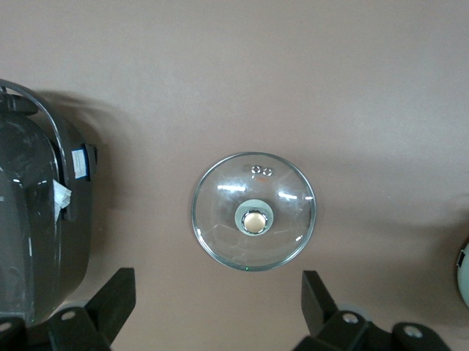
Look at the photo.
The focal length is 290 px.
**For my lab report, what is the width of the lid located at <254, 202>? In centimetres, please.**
24.0 cm.

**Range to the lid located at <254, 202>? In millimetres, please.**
525 mm.

